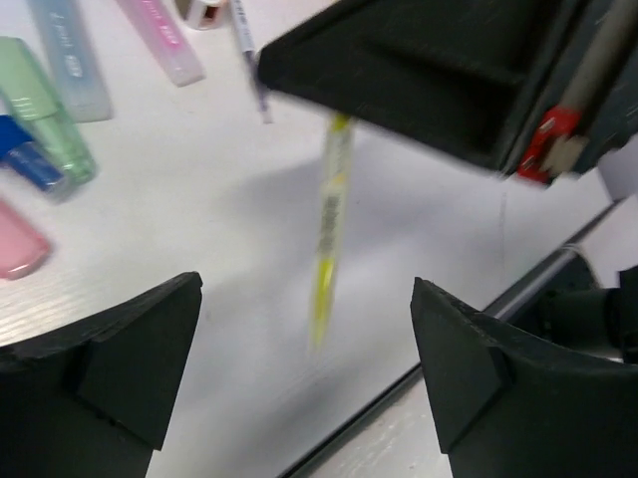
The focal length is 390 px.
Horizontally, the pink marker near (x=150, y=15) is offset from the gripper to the left.
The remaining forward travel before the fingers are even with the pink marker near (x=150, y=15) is 7.3 in.
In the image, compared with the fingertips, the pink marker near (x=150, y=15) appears higher.
